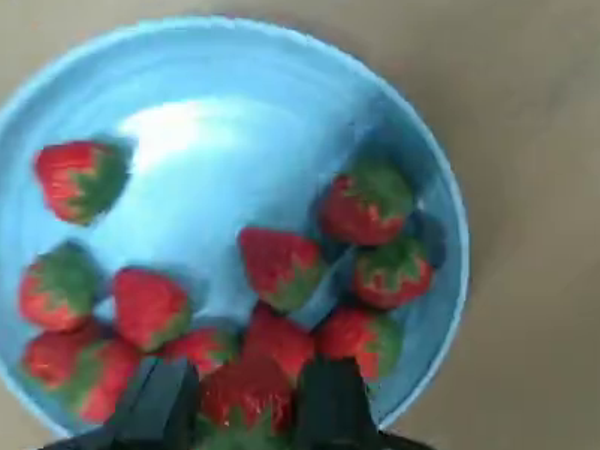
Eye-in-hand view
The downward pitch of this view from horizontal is 70°.
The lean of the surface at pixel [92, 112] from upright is 70°.
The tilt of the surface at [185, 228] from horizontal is 1°.
